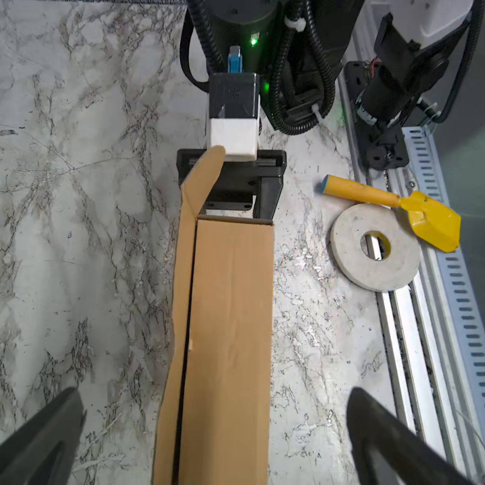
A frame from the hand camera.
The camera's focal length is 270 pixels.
- What 3D move in camera directions (left/right, up/down, forward/back) takes the white tape roll at (386,275) to the position of the yellow scoop at (435,221)?
(A) 0.07 meters to the left / 0.07 meters up / 0.01 meters forward
(B) 0.07 meters to the left / 0.07 meters down / 0.01 meters forward
(C) 0.07 meters to the right / 0.07 meters up / 0.01 meters forward
(D) 0.07 meters to the right / 0.07 meters down / 0.01 meters forward
- C
- What is the depth of the box at (214,411) relative to the white tape roll, as seen from the camera: closer or farther?
(A) farther
(B) closer
- B
- Looking at this image, is the box at (214,411) placed to the right or the left of the white tape roll?
(A) left
(B) right
- A
- Relative to the white tape roll, is the box at (214,411) up or down in the image?
(A) up
(B) down
- B
